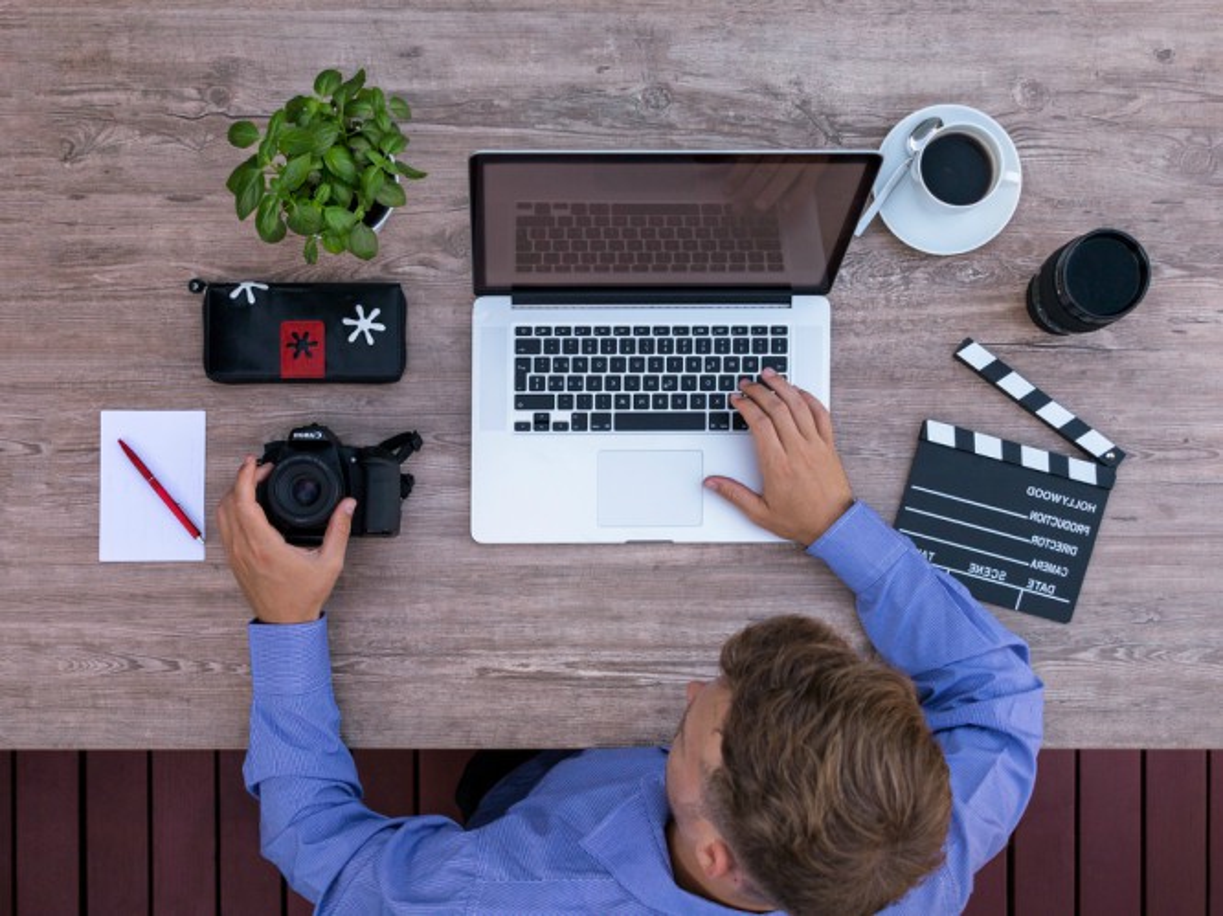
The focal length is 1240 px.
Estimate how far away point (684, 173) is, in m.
1.091
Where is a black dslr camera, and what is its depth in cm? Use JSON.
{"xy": [333, 481], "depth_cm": 115.0}
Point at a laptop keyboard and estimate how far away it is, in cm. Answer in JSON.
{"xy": [638, 377], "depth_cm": 121.1}
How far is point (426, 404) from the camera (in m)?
1.224
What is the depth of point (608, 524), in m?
1.214
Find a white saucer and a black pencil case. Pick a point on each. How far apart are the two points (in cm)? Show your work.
White saucer: pixel (926, 212), depth ≈ 121.3 cm
Black pencil case: pixel (303, 331), depth ≈ 120.5 cm
Difference in the image plane ≈ 61.9 cm
Depth difference = 121.3 - 120.5 = 0.8 cm
Straight-line distance = √(difference in the image plane² + depth difference²) = √(61.9² + 0.8²) = 61.9 cm
